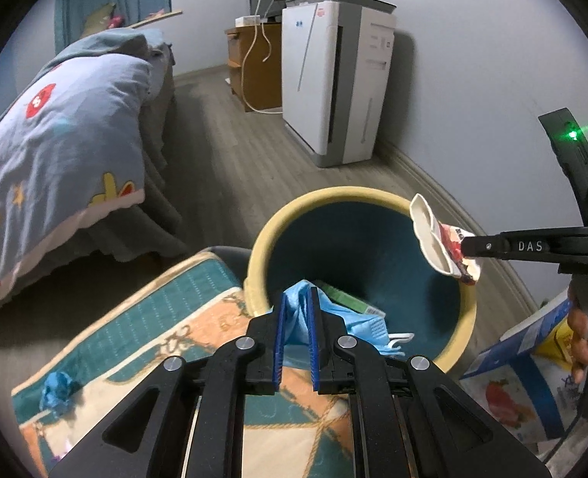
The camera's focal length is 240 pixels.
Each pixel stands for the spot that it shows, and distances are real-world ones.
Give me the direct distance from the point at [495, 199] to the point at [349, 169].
50.7 cm

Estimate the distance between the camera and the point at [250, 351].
7.0 cm

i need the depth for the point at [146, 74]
24.9 cm

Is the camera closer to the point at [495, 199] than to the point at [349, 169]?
Yes

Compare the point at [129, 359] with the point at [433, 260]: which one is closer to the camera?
The point at [433, 260]

